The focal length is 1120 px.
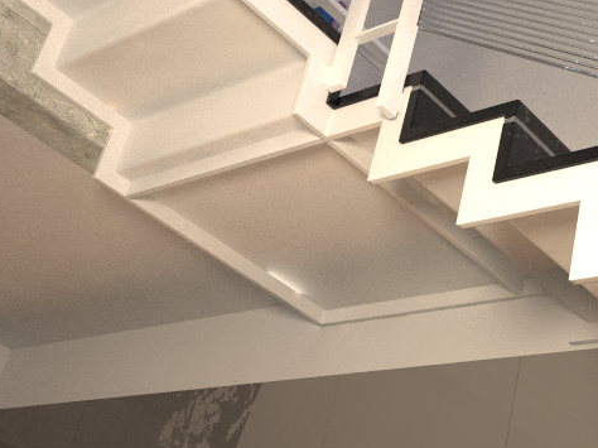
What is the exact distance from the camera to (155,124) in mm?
3267

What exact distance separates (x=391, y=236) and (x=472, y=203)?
3.22 feet

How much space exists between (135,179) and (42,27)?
1.65 ft

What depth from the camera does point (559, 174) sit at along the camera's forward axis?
2.12m

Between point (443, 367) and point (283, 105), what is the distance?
78cm

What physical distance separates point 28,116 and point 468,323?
1.43 m

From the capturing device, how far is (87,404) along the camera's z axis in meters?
3.92

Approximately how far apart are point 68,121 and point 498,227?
1.31 meters

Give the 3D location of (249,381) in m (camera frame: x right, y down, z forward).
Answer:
(-0.17, 0.56, 3.96)

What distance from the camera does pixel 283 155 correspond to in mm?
2974

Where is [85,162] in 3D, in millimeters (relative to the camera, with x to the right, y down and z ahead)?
(-644, -187, 3429)

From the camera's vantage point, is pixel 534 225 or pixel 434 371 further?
pixel 434 371

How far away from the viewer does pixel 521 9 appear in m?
2.37

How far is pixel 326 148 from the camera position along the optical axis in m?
2.89

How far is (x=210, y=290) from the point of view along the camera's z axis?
161 inches

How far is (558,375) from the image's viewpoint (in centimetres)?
256

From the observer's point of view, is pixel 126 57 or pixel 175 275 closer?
pixel 126 57

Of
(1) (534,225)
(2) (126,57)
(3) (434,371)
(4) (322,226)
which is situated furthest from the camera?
(4) (322,226)

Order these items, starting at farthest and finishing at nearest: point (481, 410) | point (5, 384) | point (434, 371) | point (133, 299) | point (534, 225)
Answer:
point (5, 384) > point (133, 299) > point (434, 371) > point (481, 410) > point (534, 225)

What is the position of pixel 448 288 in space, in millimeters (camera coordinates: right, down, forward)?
(462, 199, 3430)

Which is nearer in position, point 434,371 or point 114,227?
point 434,371

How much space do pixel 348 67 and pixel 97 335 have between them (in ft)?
8.07

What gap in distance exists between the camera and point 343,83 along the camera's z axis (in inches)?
107
